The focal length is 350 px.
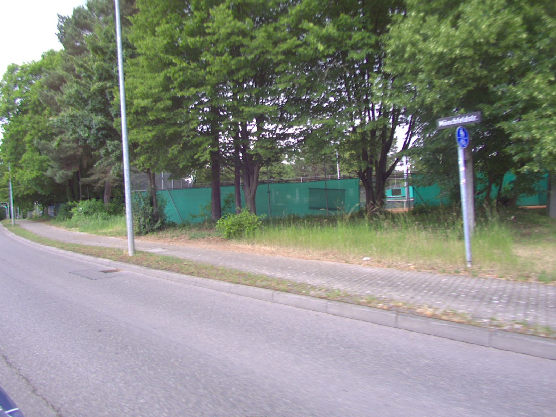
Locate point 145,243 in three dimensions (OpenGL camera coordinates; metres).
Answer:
(-5.18, -1.32, -13.26)

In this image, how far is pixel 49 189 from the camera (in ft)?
94.4

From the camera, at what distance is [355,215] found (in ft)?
52.9

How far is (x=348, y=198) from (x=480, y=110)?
11920 millimetres

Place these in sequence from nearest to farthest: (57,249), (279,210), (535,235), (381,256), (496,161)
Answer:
(381,256), (535,235), (496,161), (57,249), (279,210)

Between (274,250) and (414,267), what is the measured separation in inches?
158

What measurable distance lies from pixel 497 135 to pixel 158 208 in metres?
13.0

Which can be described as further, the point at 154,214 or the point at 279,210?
the point at 279,210

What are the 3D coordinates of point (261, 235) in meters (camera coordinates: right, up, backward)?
(-0.52, -0.83, -10.81)

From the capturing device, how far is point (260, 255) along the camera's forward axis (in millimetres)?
9250

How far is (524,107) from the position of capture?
893 centimetres

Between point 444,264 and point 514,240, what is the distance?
197 centimetres

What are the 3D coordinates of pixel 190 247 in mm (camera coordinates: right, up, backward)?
(-2933, -1278, -11476)

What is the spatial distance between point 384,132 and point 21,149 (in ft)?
103

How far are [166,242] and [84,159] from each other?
2371 cm

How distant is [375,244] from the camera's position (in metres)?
8.67

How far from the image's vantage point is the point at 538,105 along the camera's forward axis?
723 centimetres

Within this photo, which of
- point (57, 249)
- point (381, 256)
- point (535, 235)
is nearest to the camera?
point (381, 256)

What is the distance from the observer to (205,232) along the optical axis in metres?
14.2

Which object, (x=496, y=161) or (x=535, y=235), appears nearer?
(x=535, y=235)

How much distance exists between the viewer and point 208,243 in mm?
12090

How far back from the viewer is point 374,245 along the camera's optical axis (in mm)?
8644

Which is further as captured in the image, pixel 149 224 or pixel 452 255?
pixel 149 224
